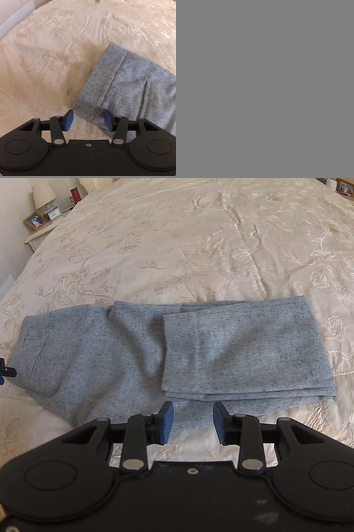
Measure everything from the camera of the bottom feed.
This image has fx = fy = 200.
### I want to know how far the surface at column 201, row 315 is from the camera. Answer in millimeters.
Roughly 318 millimeters

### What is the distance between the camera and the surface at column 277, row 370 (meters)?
Roughly 0.258 meters

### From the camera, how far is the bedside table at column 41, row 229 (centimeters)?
Roughly 112.6 centimeters

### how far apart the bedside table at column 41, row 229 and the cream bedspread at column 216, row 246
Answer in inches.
Roughly 61.7 inches

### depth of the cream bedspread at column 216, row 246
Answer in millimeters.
Roughly 418 millimeters

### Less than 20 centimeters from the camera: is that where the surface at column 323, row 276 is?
No

